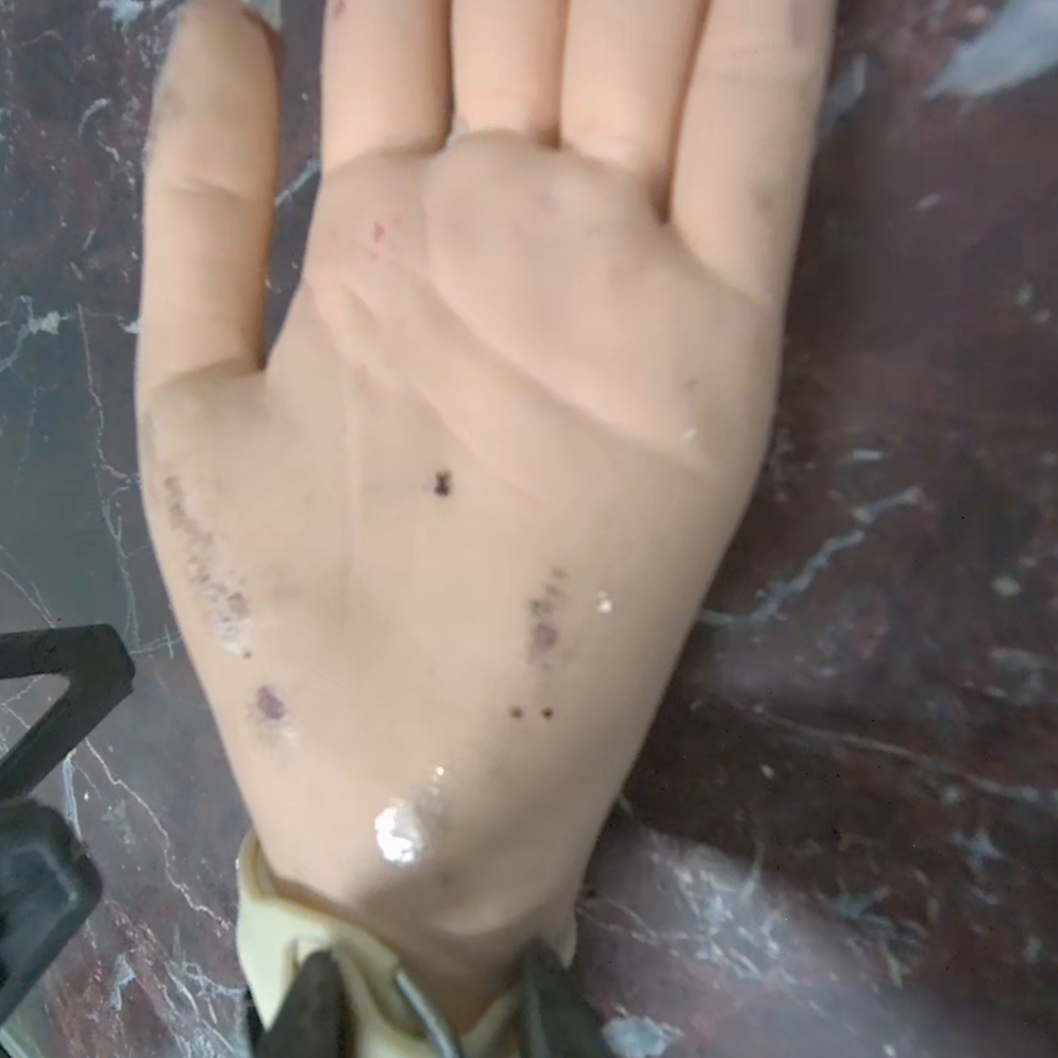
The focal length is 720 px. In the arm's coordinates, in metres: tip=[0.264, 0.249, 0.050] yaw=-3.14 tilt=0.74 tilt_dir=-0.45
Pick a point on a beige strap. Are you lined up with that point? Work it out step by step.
Beige strap: at (312, 931)
Going straight down, the gripper lands at: (431, 987)
Gap right in the image ~ -0.011 m
Gap up in the image ~ 0.009 m
Image right, in the arm's axes = (cos(yaw), sin(yaw)) = (cos(-3.14), sin(-3.14)) = (-1.000, -0.002)
Image up, in the arm's axes = (-sin(yaw), cos(yaw)) = (0.002, -1.000)
Move = gap right * image right + gap up * image up = -0.011 * (-1.000, -0.002) + 0.009 * (0.002, -1.000) = (0.011, -0.009) m
Target = tip + move = (0.264, 0.249) + (0.011, -0.009) = (0.275, 0.240) m
Length of the move = sqrt(0.011**2 + (-0.009)**2) = 0.014 m
Lined up (within 0.02 m)? 0.014 < 0.02, so yes
